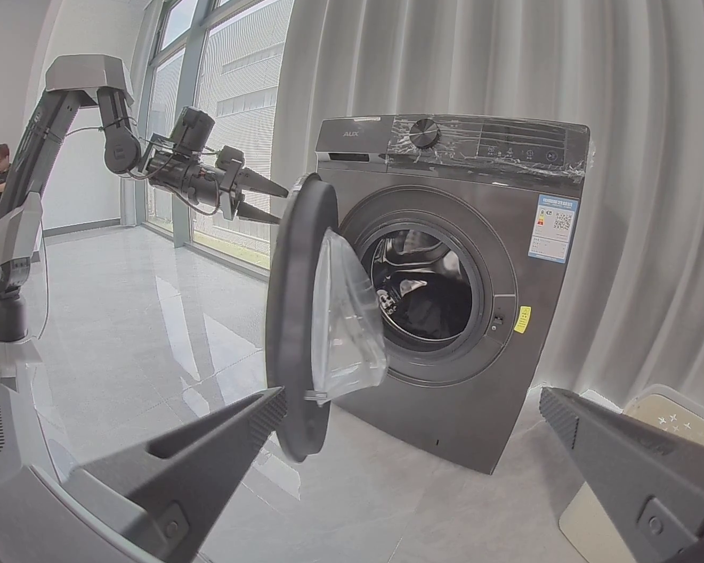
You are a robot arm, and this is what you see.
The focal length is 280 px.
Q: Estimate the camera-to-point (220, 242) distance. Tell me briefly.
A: Close to 2.30 meters.
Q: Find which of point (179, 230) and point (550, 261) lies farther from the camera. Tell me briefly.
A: It's point (179, 230).
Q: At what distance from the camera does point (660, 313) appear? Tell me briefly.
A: Close to 0.54 meters.
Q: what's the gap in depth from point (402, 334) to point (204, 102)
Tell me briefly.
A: Roughly 1.30 meters farther from the camera.
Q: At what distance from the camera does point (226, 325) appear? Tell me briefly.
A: 1.31 meters.
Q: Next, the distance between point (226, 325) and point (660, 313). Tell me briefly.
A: ~1.74 meters
